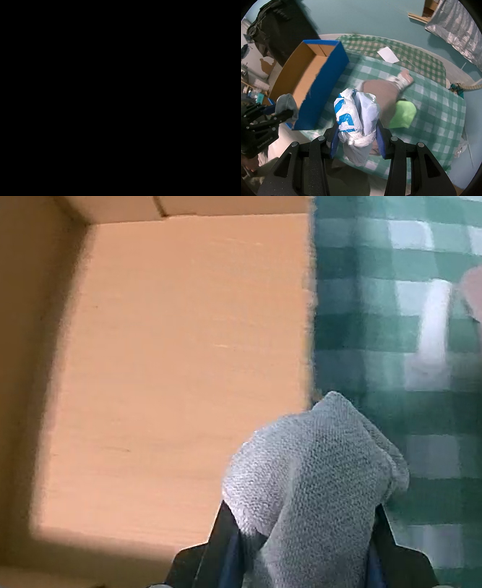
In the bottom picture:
between the point at (358, 515) and the open blue cardboard box located at (156, 358) which is further from camera open blue cardboard box located at (156, 358)
between the point at (366, 341) and the point at (352, 464) which is further from camera point at (366, 341)
between the point at (158, 383) and the point at (475, 448) which is further from camera point at (158, 383)
between the point at (159, 479) and the point at (77, 264) which is further from camera point at (77, 264)
If you stretched a string from the open blue cardboard box located at (156, 358) straight to the point at (352, 464), how long would it be in m? Leave out the unit. 0.244
Compute the norm of the vector from the point at (158, 383) to the point at (475, 448). Use m. Leave out the unit. 0.226
